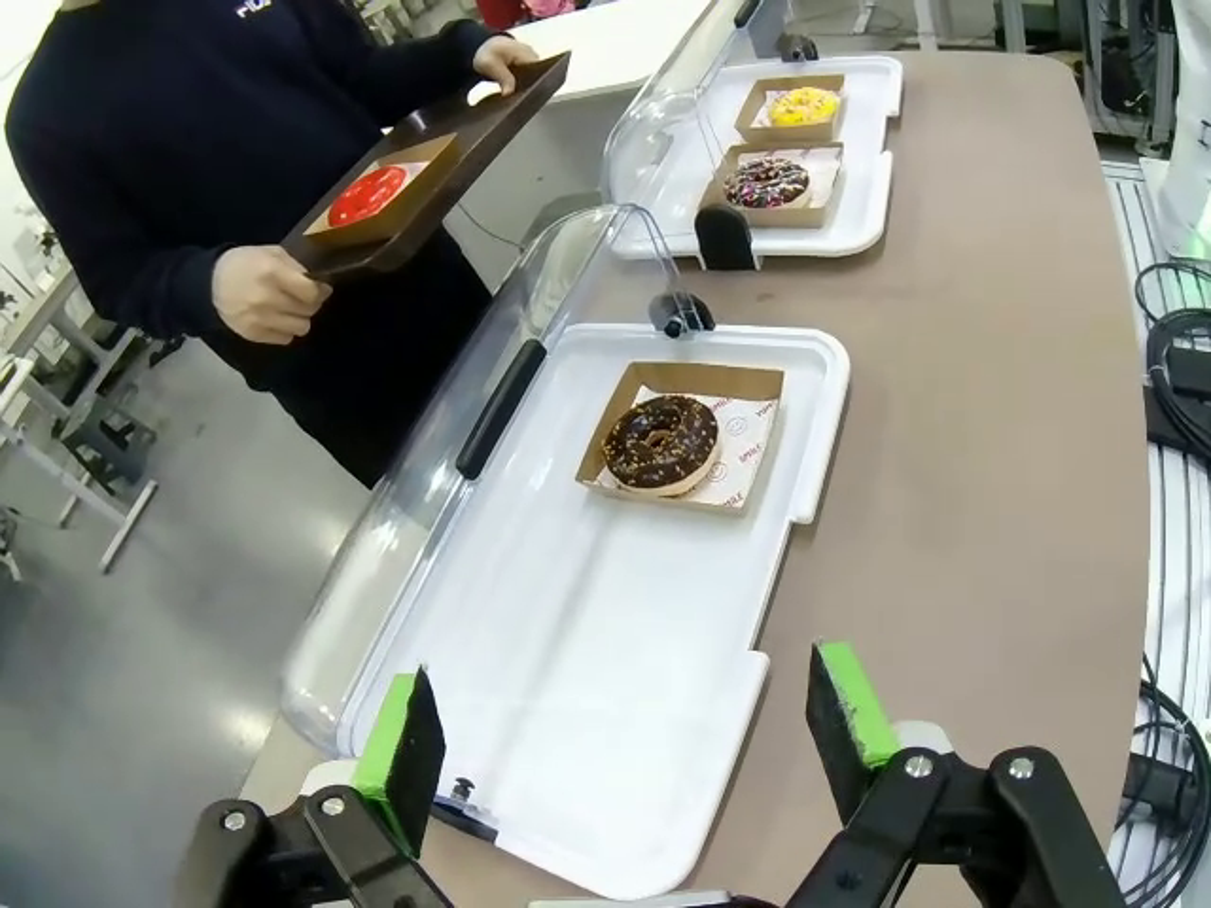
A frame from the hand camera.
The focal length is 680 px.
Query: Could you tell me the width of the chocolate donut seen at 663,449? No need to be exact. Write numbers in words.
Result: Ninety-five millimetres.
Query: depth from camera for the shallow brown cardboard tray seen at 485,127
No need to be exact. Write numbers in words.
Result: Five hundred ninety-three millimetres.
Query: Checking: how far is the chocolate donut seen at 663,449 from my camera right now? No need to be exact. Write numbers in words.
Result: Five hundred sixteen millimetres.
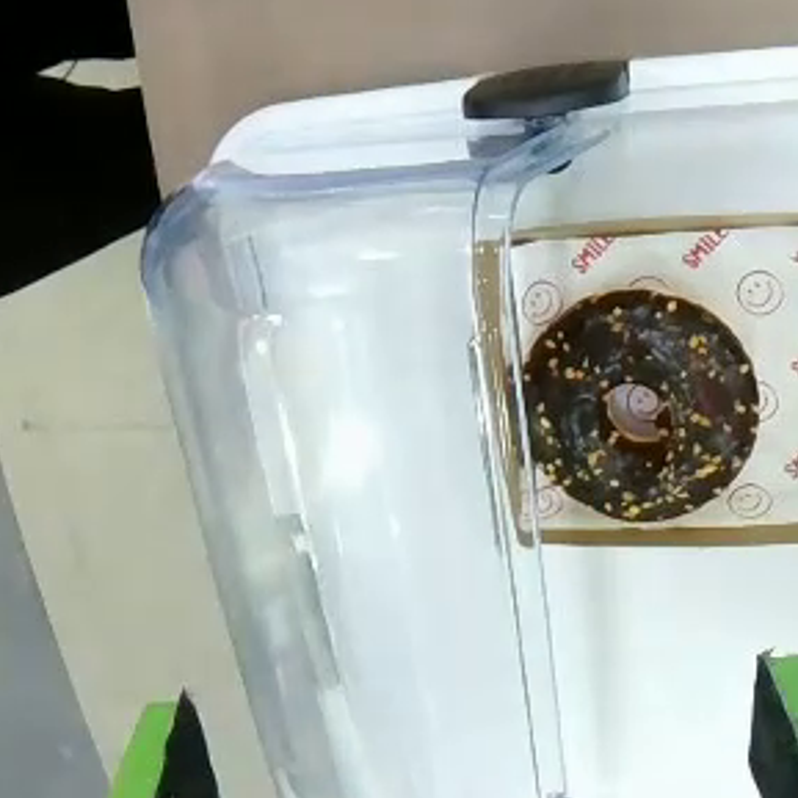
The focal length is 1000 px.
Query: depth from camera for the chocolate donut
No need to be exact. Write numbers in words.
Result: Three hundred seventy-nine millimetres.
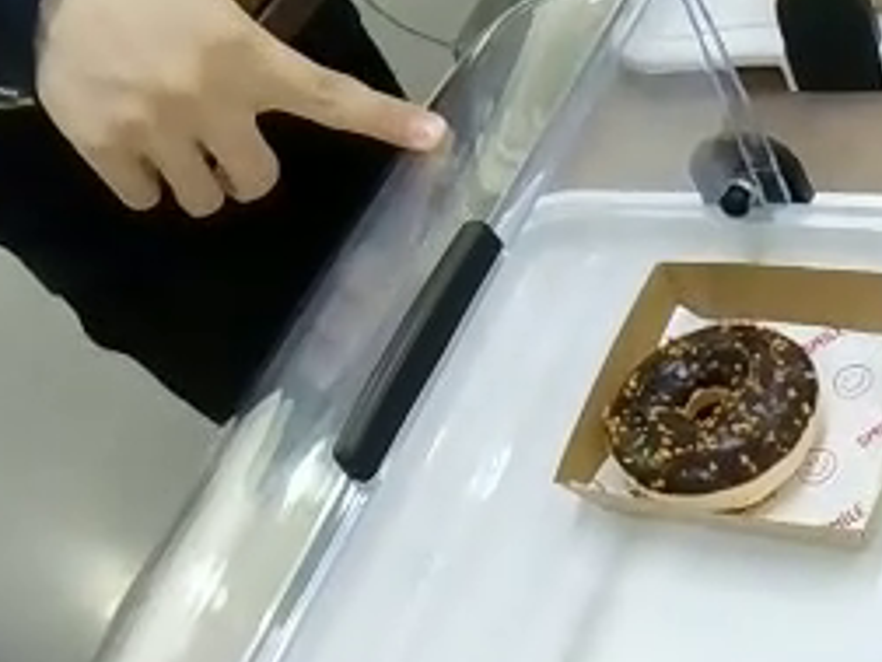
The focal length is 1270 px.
Query: depth from camera for the chocolate donut seen at 708,425
No need to be exact. Write numbers in words.
Result: Five hundred twenty-one millimetres.
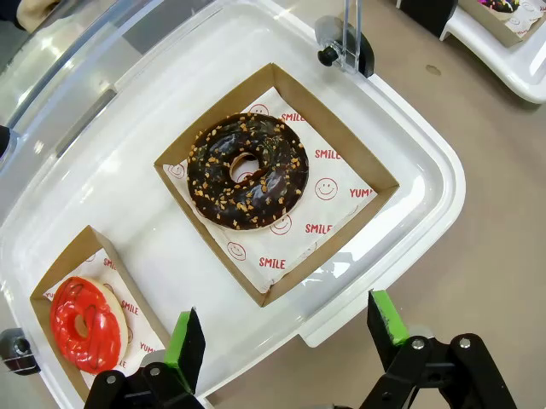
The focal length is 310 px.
Query: depth from camera for the white tray seen at 103,185
No need to be exact. Write numbers in words.
Result: Two hundred seventy-seven millimetres.
